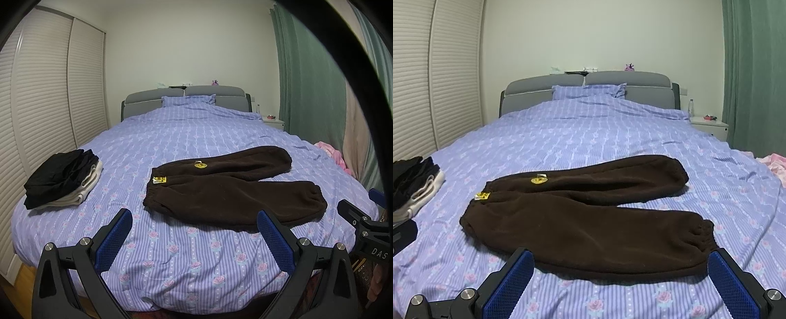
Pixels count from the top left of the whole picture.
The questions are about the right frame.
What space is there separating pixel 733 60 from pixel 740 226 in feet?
6.39

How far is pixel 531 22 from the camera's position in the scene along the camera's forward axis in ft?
6.51

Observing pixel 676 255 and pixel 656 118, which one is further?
pixel 656 118

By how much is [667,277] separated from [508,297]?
0.843 ft

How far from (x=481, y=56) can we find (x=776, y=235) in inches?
114.67

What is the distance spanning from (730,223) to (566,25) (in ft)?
7.65

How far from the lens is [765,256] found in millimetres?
259

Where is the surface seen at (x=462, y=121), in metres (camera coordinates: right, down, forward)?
(-1.373, -0.444, 1.972)

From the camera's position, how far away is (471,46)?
191.9 centimetres

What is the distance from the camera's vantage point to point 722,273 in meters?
0.07

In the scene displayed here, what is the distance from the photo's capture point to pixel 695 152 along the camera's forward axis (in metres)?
0.72

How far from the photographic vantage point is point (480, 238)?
1.086ft

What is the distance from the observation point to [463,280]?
0.923ft

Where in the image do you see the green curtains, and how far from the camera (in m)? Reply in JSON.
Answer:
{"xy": [766, 62], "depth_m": 1.063}

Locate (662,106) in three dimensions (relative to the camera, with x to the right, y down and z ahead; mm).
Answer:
(640, -489, 1806)

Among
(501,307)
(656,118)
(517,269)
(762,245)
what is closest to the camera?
(501,307)

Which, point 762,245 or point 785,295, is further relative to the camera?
point 762,245

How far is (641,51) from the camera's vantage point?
6.438 feet
